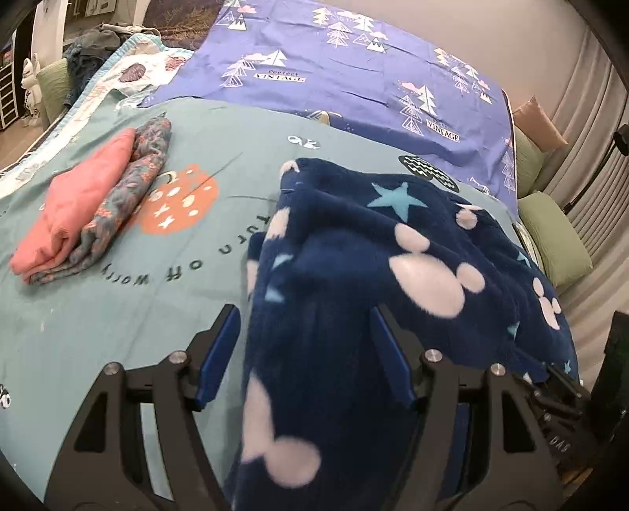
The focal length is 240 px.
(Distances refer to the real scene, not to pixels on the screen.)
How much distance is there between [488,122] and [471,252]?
105.2 cm

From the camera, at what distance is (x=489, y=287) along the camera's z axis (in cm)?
15.6

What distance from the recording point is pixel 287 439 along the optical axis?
0.079 meters

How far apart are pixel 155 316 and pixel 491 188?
1.023 m

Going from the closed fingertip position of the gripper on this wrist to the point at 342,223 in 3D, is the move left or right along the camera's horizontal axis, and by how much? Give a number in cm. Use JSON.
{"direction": "right", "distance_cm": 2.5}

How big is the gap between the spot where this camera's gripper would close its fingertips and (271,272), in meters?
0.029

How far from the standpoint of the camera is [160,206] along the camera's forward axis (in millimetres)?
220

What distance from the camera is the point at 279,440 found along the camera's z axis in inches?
3.10

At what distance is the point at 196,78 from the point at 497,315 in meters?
0.918

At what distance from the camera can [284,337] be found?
0.349ft

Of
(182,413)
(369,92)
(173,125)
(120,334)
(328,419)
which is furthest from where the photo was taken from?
(369,92)

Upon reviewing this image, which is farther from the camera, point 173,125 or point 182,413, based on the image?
point 173,125

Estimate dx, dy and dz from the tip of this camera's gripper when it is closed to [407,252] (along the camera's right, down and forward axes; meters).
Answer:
(0.072, -0.032, 0.030)

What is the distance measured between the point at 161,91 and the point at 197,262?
70.7cm

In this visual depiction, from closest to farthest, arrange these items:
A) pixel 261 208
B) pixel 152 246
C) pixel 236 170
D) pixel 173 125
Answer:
pixel 152 246
pixel 261 208
pixel 236 170
pixel 173 125

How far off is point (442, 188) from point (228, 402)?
1.423ft

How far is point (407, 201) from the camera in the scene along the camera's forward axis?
213mm

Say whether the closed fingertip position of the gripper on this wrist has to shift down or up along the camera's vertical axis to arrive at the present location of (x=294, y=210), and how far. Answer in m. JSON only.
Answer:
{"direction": "up", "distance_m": 0.061}

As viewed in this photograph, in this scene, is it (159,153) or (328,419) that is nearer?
(328,419)

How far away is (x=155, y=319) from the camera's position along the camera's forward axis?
134 millimetres

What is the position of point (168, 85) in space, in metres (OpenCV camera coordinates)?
(-0.449, -0.536, 0.558)

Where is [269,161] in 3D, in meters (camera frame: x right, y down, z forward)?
(-0.044, -0.106, 0.276)

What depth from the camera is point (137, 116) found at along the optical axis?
41.8 cm

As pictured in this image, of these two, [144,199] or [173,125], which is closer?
[144,199]

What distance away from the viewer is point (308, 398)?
0.299 feet

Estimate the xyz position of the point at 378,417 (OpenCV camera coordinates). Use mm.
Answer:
(34, 78, 89)

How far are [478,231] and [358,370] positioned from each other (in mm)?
248
